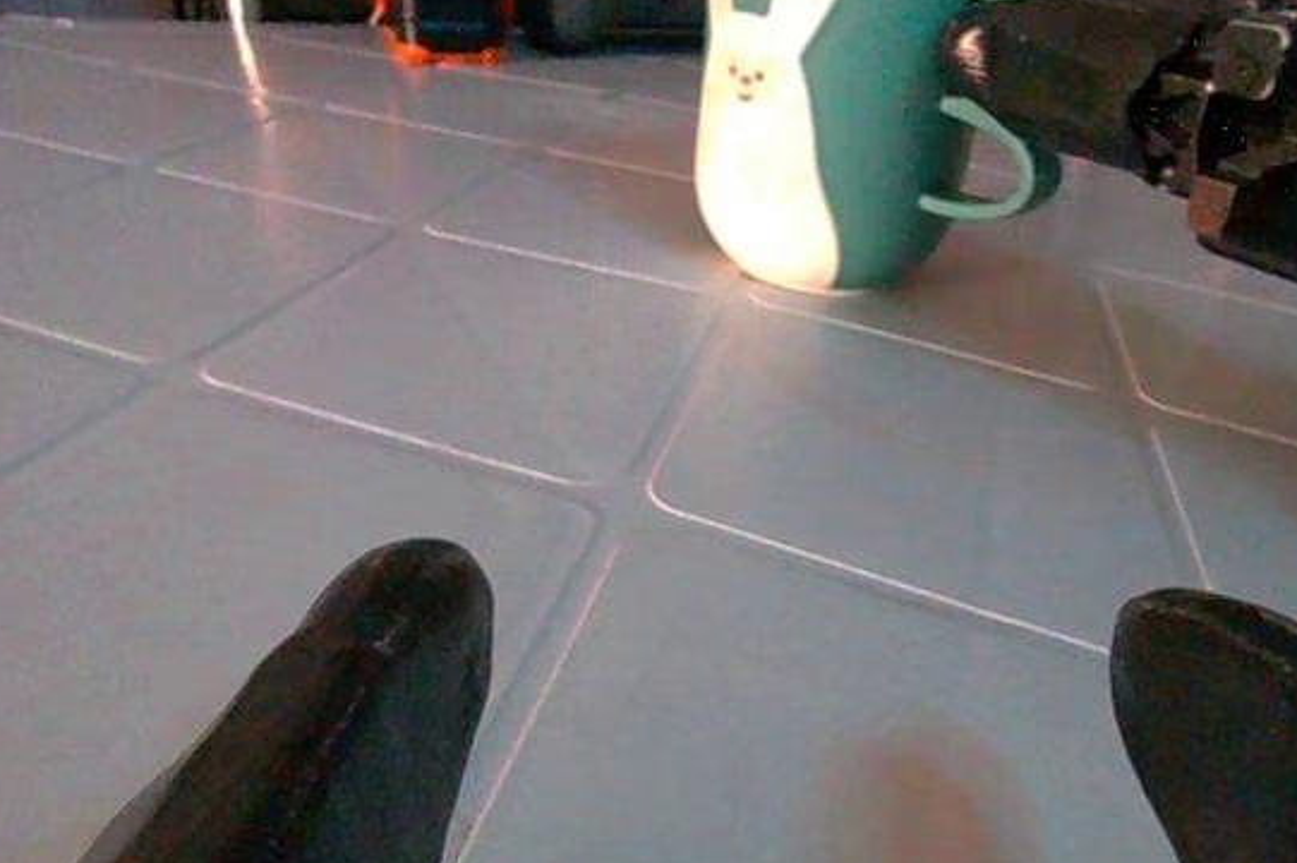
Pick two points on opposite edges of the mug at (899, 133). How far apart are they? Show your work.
Real size ≈ 8.3 cm
Edge pixels: (698, 133), (1010, 133)
Size in the image = 1010 - 698 = 312 px
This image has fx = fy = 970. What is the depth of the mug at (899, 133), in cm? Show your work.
Depth = focal length * real size / size in the image = 970 * 8.3 / 312 = 25.8 cm
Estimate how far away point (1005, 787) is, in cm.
13.3
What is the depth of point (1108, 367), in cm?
25.7
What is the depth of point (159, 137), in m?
0.34
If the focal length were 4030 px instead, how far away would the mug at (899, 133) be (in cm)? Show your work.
Depth = focal length * real size / size in the image = 4030 * 8.3 / 312 = 107.2 cm
